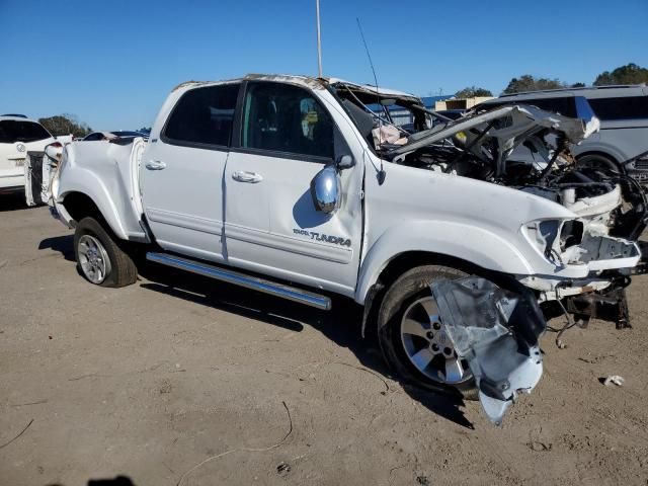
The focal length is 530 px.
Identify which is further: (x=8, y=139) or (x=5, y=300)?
(x=8, y=139)

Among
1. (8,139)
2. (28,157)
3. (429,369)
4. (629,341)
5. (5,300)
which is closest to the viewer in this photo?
(429,369)

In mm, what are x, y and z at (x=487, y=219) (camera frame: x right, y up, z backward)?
(934, 136, -3020)

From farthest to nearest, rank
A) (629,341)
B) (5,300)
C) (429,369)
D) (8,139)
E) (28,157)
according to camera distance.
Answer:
1. (8,139)
2. (28,157)
3. (5,300)
4. (629,341)
5. (429,369)

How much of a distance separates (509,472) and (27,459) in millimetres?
2490

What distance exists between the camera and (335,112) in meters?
3.56

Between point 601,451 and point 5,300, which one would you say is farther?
point 5,300

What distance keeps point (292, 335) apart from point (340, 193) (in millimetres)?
1385

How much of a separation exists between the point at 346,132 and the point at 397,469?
2062mm

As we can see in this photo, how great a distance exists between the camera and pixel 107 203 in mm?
4902

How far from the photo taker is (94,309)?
4910 millimetres

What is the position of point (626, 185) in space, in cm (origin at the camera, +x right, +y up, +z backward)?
(225, 43, -393)

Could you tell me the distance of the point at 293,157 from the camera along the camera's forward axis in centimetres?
371

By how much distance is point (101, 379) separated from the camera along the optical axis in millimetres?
3602

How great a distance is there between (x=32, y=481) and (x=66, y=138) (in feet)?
40.7

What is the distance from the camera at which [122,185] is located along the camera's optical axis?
4770 millimetres

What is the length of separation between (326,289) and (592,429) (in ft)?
6.08

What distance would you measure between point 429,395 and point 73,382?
7.78 ft

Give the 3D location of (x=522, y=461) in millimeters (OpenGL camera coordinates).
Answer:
(1026, -1125, -2727)

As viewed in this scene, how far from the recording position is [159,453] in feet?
9.23

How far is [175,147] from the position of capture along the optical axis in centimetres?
441

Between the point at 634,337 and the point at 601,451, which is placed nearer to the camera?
the point at 601,451

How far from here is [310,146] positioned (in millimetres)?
3688
